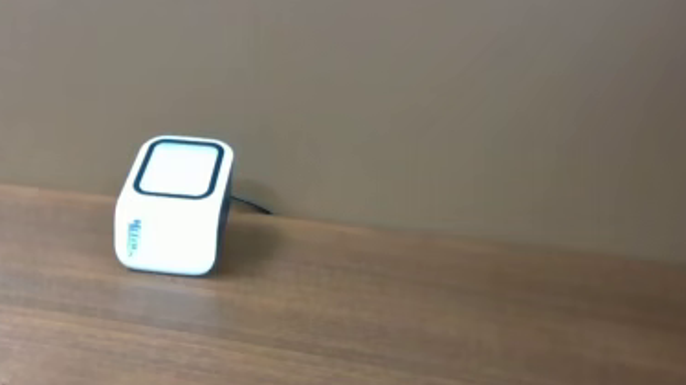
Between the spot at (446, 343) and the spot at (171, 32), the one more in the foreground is the spot at (446, 343).
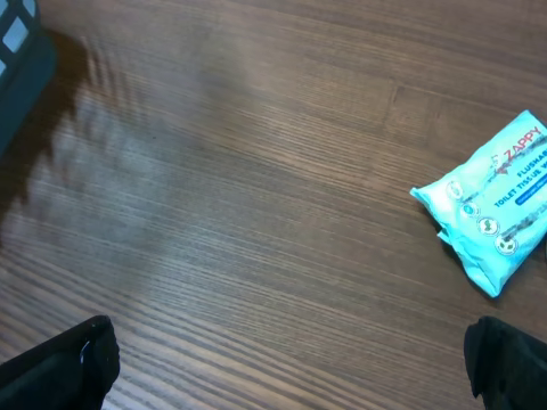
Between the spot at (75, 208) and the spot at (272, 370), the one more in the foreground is the spot at (272, 370).
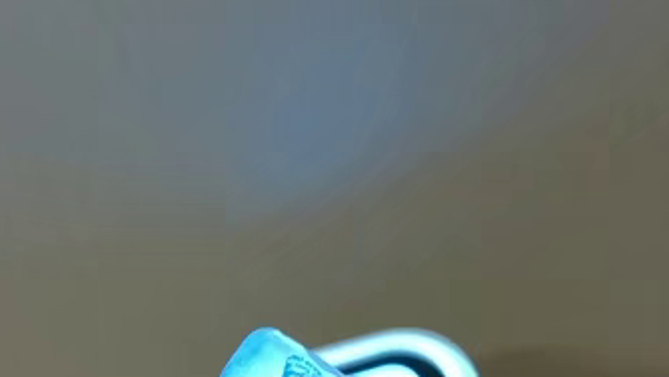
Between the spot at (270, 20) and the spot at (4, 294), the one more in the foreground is the spot at (270, 20).
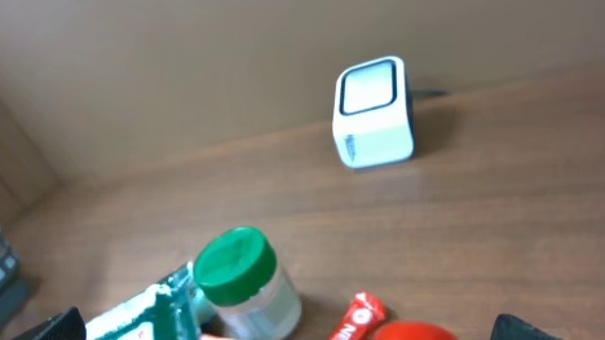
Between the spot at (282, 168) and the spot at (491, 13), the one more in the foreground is the spot at (491, 13).
